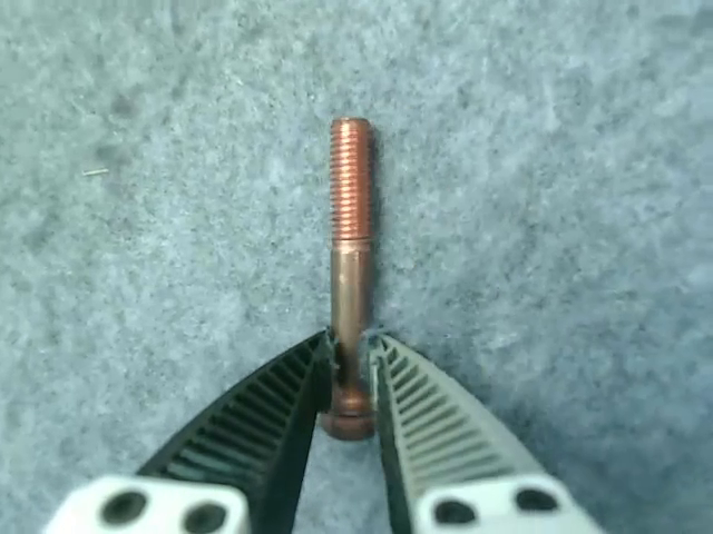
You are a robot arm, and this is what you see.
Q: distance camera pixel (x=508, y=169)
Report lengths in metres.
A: 0.115 m
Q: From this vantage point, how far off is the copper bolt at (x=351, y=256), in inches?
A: 4.6 in
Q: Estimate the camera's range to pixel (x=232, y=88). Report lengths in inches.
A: 4.9 in
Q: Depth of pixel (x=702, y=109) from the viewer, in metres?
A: 0.105 m
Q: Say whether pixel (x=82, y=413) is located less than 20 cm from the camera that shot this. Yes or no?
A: yes
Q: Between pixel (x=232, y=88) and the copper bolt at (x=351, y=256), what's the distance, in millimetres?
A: 51 mm
